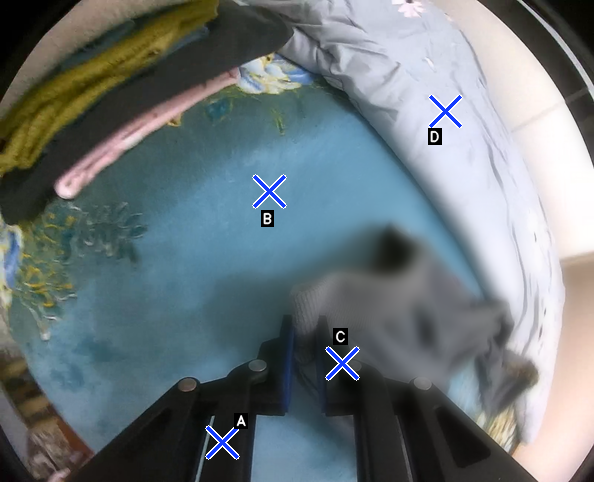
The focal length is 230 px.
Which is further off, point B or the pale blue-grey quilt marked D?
The pale blue-grey quilt marked D.

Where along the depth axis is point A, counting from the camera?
1.7 inches.

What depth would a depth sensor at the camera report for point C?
3.1 inches.

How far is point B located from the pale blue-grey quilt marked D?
17.1 inches.

